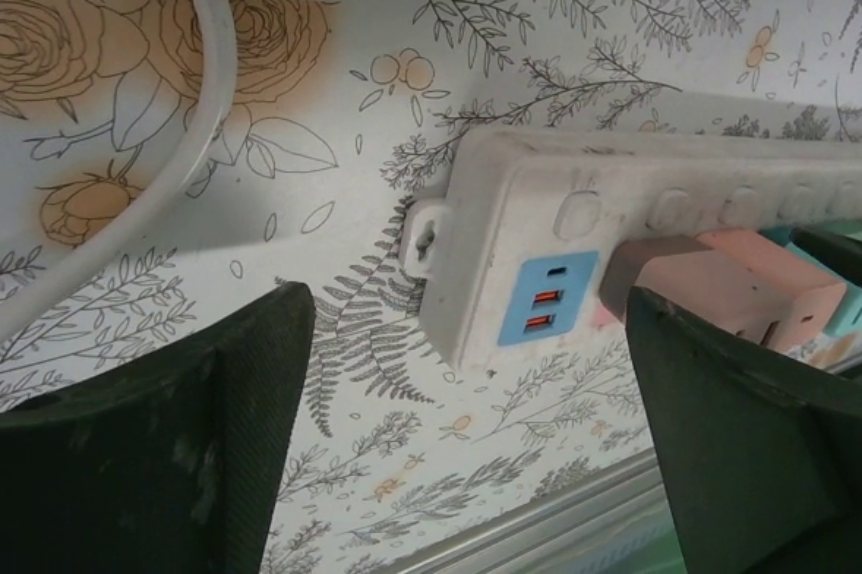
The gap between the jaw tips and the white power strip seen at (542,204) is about 4cm.
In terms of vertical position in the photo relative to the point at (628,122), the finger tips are further down.
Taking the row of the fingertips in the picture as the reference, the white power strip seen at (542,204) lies above it.
